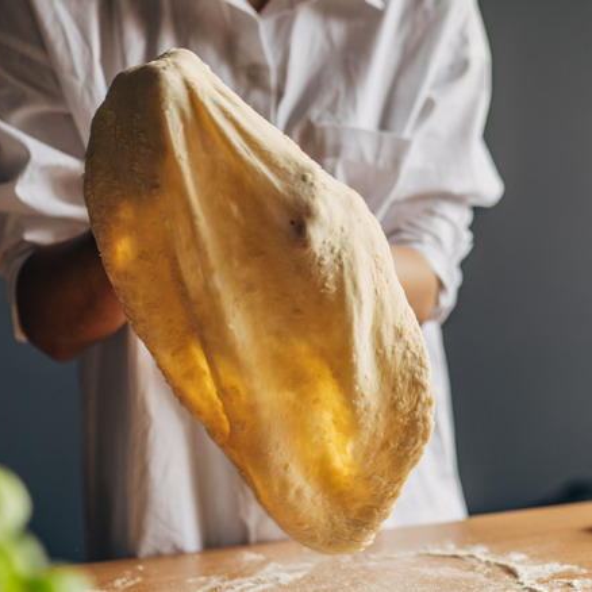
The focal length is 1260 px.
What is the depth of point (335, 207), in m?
0.950
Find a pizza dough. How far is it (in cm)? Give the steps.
Position in the image: (260, 298)
Opposite edges: (130, 70), (381, 521)
Apparent size = √((381 − 130)² + (521 − 70)²) = 516 px
Physical size ≈ 40.0 cm
Depth = focal length × physical size / apparent size = 1260 × 40.0 / 516 = 97.7 cm
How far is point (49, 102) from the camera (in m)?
1.436
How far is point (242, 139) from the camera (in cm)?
96.2
